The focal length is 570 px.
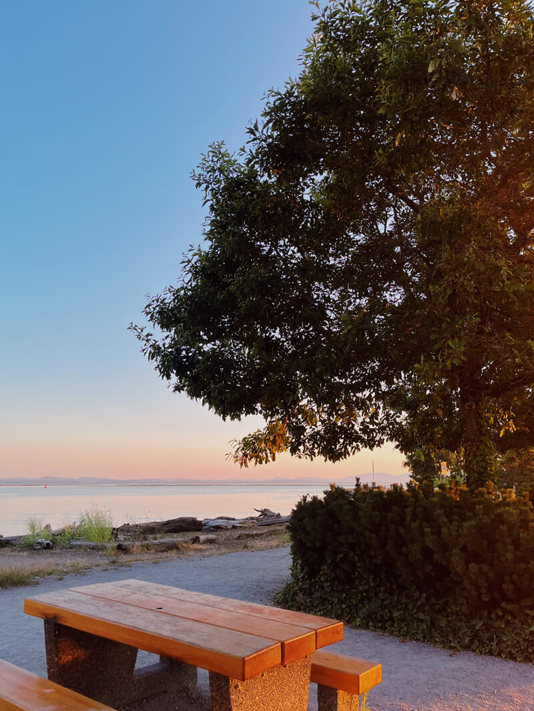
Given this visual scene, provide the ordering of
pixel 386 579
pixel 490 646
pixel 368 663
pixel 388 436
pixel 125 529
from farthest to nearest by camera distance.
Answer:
pixel 125 529, pixel 388 436, pixel 386 579, pixel 490 646, pixel 368 663

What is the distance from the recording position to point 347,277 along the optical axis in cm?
804

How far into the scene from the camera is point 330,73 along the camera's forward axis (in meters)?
7.50

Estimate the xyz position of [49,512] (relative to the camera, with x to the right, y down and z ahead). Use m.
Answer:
(-9.42, 6.82, 24.94)

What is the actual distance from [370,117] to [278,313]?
9.31 feet

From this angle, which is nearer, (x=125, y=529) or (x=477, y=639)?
(x=477, y=639)

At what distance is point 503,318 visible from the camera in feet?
23.6

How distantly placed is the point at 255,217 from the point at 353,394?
9.21ft

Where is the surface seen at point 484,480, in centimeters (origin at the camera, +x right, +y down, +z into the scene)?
(276, 159, 730)

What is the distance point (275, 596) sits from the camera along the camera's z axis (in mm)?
7809

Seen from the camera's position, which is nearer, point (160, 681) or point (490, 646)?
point (160, 681)

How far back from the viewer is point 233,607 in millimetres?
3445

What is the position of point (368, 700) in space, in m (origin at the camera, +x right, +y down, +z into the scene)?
(0.76, 2.57, 4.28)

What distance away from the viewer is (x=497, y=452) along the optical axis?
1005 cm

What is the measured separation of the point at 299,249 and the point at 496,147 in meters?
2.82

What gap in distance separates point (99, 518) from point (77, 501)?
66.6 feet

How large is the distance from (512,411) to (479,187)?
12.3 ft

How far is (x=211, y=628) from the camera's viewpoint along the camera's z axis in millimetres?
2979

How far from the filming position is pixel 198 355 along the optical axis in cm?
831

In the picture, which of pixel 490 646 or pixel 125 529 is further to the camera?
pixel 125 529

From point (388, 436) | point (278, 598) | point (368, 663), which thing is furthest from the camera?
point (388, 436)

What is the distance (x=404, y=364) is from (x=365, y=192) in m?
2.58

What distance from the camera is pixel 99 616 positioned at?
3271 millimetres
